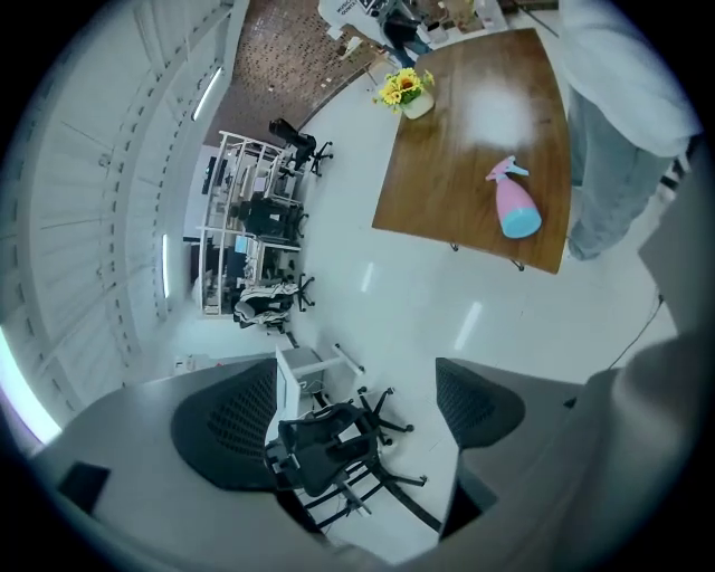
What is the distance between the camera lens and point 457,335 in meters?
1.002

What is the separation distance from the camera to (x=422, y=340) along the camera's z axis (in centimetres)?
118.5

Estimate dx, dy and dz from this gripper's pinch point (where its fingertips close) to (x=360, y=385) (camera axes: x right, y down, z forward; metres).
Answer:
(0.004, 1.036, 1.510)

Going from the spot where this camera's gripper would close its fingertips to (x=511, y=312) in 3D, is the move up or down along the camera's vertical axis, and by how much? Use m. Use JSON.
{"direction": "down", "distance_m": 0.116}

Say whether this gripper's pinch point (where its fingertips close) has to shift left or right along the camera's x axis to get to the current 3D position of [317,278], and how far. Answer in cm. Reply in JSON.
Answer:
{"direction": "left", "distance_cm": 59.7}

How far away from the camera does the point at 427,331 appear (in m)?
1.168

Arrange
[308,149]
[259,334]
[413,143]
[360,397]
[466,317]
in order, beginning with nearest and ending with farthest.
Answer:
[413,143] → [466,317] → [360,397] → [308,149] → [259,334]

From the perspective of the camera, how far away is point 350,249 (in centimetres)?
186.3

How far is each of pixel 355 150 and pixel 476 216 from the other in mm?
2231

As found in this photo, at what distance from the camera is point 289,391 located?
3.922 ft

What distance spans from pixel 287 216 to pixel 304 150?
3.805 ft

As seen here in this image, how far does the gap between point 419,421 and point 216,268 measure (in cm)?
531.6

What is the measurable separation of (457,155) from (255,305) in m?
2.271

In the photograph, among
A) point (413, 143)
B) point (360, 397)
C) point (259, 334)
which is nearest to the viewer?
point (413, 143)

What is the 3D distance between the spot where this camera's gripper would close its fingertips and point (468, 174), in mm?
520

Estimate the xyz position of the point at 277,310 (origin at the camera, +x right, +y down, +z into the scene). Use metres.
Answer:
(-1.139, 0.377, 2.206)

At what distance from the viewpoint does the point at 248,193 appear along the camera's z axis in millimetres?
2657

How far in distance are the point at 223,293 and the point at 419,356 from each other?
410.4cm

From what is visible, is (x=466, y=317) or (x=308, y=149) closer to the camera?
(x=466, y=317)

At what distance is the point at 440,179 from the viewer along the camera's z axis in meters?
0.427

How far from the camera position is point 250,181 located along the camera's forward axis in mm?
2604

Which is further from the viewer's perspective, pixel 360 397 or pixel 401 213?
pixel 360 397

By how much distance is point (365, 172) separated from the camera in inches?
68.19

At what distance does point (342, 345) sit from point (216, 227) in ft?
10.343

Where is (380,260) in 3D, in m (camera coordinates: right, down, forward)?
(0.196, -0.206, 1.541)

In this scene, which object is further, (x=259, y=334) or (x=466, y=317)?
(x=259, y=334)

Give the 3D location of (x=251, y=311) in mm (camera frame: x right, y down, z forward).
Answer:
(-1262, 331, 1778)
